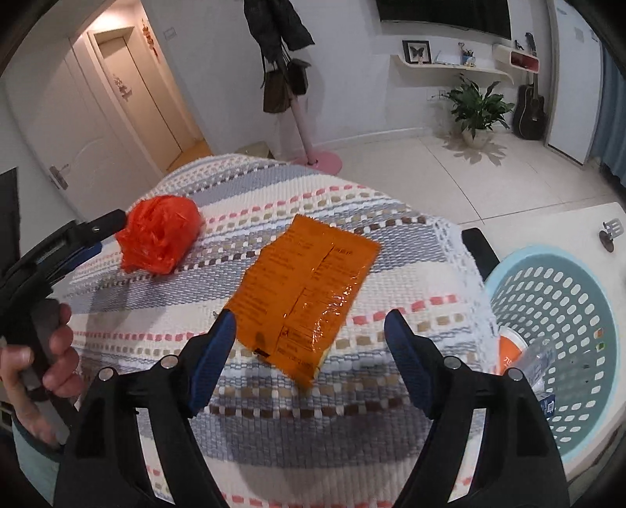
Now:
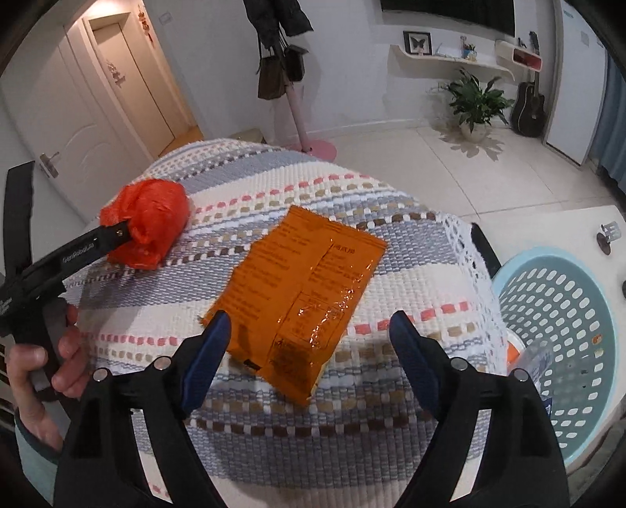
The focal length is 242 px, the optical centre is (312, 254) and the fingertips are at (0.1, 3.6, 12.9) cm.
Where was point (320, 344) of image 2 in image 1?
[322, 333]
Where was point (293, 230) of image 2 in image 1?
[298, 236]
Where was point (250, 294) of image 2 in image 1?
[260, 292]
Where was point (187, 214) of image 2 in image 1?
[200, 224]
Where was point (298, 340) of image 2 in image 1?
[303, 330]
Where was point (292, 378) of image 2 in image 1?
[297, 363]
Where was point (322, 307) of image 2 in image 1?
[323, 301]
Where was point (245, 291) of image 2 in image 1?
[256, 290]
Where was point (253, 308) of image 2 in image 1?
[263, 304]
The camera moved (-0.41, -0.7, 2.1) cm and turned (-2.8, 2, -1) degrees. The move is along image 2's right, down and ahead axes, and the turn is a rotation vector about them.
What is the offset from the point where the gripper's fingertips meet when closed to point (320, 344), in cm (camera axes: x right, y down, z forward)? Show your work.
Same point in image 1: (322, 333)
Lens distortion: small
Corrected for the turn = (322, 333) rotated by (2.8, -2, 1) degrees = (312, 320)
Disparity in y = 320 - 344 = -24 px
Pixels from centre = 320 - 254 = 66 px
Depth = (focal length × move down - pixels from centre × move ahead) / disparity = (242 × (-0.7) - 66 × 2.1) / (-24) = (-169.4 - 138.6) / (-24) = -308 / (-24) = 12.8 cm
Right of the camera ≈ 0.4 cm
Down from the camera ≈ 5.0 cm
Offset = (right, down, depth) - fingertips = (0.4, 5.0, 12.8) - (0.1, 3.6, 12.9) = (0.3, 1.4, -0.1) cm
Between the fingers? maybe
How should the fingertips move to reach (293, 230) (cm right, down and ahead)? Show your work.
Same point in image 1: (298, 236)
Lens distortion: small
Corrected for the turn = (298, 236) rotated by (2.8, -2, 1) degrees = (290, 224)
Disparity in y = 224 - 230 = -6 px, too small to triangulate
Estimated depth ≈ 16.3 cm
Right of the camera = (x - centre x) × depth / focal length = (293 - 312) × 16.3 / 242 = -1.3 cm
Down from the camera = (y - centre y) × depth / focal length = (230 - 254) × 16.3 / 242 = -1.6 cm
Offset = (right, down, depth) - fingertips = (-1.3, -1.6, 16.3) - (0.1, 3.6, 12.9) = (-1.4, -5.2, 3.4) cm
Between the fingers? no
